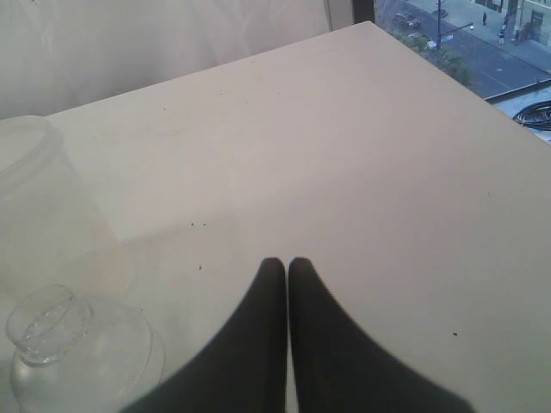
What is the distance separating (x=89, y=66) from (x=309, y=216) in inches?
22.37

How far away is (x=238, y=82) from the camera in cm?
69.9

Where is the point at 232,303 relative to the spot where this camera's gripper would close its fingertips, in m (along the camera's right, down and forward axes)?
(-0.034, 0.055, 0.211)

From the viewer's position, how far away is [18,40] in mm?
716

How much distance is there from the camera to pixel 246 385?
0.203 ft

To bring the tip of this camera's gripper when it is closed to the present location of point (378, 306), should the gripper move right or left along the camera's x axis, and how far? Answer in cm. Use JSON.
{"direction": "right", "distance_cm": 7.3}

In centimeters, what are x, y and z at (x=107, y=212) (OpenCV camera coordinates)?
(-18.2, 2.5, 46.4)

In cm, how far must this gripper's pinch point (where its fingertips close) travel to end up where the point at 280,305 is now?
3.1

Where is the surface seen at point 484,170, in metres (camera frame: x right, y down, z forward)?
(0.197, -0.018, 0.401)

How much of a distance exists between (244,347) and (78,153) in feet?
1.928

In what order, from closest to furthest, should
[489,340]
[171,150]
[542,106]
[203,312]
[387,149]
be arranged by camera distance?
[489,340] < [203,312] < [387,149] < [171,150] < [542,106]

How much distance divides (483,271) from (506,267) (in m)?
0.017

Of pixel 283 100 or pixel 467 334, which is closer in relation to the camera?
pixel 467 334

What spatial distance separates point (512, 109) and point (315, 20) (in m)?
1.024

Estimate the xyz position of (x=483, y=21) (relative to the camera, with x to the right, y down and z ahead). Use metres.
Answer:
(0.988, -0.798, 2.025)

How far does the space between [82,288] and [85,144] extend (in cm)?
29.7

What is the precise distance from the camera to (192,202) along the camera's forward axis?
449 mm

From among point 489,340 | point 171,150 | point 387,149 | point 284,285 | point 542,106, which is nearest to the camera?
point 284,285

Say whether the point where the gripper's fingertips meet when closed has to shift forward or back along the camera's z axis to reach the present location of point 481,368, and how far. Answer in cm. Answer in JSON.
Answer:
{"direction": "forward", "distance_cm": 13.6}

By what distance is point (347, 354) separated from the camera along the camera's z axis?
0.071 meters

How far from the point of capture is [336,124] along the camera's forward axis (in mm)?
524

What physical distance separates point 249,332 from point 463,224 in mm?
316

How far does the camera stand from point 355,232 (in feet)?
1.204

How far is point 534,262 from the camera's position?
1.014ft

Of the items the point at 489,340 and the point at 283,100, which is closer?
the point at 489,340

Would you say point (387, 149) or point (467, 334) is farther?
point (387, 149)

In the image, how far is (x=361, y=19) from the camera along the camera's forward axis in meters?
0.833
